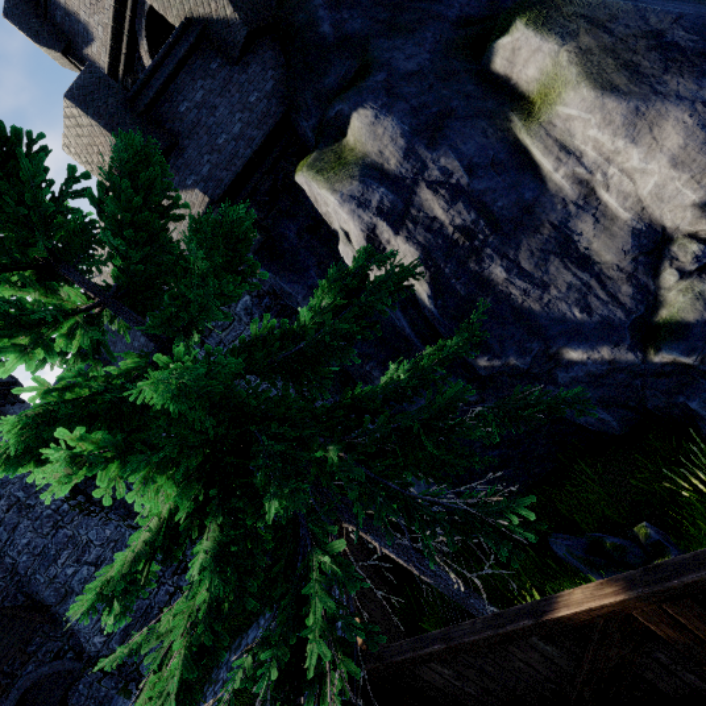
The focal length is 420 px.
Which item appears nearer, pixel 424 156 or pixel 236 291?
pixel 236 291

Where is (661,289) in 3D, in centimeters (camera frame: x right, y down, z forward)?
(431, -90, 596)

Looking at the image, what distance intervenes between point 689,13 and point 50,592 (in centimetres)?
2168

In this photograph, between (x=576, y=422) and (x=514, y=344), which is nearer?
(x=514, y=344)

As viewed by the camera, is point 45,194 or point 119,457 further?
point 45,194

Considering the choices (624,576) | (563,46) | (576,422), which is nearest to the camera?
(624,576)

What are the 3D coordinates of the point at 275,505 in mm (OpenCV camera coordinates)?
(-511, 1000, 2802)

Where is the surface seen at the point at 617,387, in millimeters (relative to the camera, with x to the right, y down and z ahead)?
(3947, 509, 6415)

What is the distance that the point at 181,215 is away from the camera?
4970 millimetres

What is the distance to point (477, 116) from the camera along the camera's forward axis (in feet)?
22.3

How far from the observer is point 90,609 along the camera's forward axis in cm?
337

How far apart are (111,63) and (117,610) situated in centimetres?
1457

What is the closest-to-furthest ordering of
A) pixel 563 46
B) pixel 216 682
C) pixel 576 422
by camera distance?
1. pixel 563 46
2. pixel 576 422
3. pixel 216 682

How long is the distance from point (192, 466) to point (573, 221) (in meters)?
6.17

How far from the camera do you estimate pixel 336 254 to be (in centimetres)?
925

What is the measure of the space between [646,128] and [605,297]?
7.45 feet

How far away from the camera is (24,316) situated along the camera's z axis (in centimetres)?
402

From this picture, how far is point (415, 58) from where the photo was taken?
730cm

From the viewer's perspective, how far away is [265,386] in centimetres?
1412

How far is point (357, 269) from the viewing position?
17.9ft

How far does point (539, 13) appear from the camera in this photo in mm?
6119

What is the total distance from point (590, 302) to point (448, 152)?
3241mm

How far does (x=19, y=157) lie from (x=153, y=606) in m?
16.2
